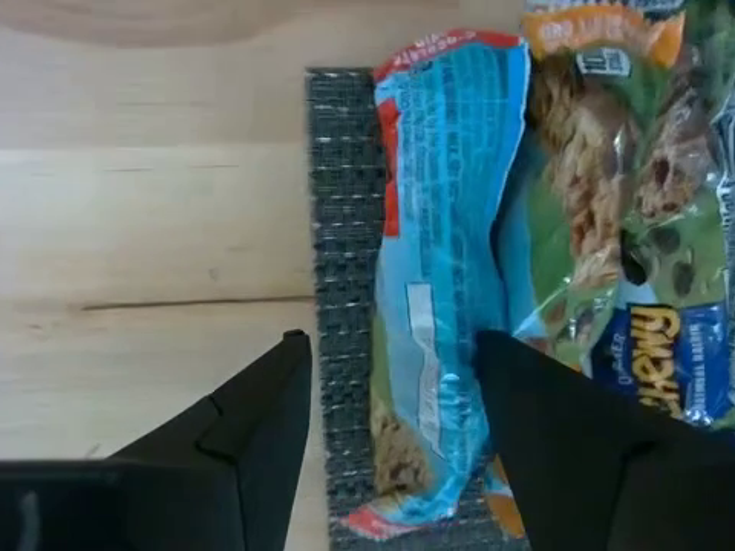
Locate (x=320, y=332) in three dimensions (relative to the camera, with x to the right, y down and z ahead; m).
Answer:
(-0.012, 0.015, 0.133)

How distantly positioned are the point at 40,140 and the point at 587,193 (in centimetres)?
12.0

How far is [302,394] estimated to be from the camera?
0.300 ft

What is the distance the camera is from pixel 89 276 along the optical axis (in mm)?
120

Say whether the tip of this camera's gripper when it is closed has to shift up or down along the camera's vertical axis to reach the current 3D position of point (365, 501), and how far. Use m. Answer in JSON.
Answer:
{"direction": "down", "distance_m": 0.048}

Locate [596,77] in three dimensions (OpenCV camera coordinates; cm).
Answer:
(4.6, -3.9, 9.9)

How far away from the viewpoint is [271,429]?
0.233 feet

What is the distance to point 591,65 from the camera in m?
0.100

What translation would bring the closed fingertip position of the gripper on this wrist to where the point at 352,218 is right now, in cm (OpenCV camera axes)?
(-1.2, -3.2, 1.8)

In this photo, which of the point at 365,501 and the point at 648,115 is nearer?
the point at 648,115

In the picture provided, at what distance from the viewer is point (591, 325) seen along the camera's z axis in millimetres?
111

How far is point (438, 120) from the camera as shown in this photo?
0.098m

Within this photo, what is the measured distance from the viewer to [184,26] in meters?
0.111

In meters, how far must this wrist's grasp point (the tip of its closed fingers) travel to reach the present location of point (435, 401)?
0.011

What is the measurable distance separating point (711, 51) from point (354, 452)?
0.131 m

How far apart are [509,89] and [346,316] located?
0.222 feet

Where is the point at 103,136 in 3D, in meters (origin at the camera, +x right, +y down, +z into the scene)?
(-0.061, -0.032, 0.114)

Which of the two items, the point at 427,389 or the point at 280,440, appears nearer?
the point at 280,440

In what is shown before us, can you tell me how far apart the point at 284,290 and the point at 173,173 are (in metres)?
0.039

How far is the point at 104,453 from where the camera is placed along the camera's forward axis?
0.130m

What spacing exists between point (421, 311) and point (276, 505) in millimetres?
47

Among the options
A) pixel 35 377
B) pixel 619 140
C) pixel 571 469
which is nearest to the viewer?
pixel 571 469

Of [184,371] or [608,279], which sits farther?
[184,371]

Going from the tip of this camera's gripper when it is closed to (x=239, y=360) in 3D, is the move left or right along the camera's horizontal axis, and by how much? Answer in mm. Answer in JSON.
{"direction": "left", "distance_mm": 42}

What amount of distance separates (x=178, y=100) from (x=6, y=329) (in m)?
0.070

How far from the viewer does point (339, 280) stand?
0.130 m

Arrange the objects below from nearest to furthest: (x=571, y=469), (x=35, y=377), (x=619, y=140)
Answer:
1. (x=571, y=469)
2. (x=619, y=140)
3. (x=35, y=377)
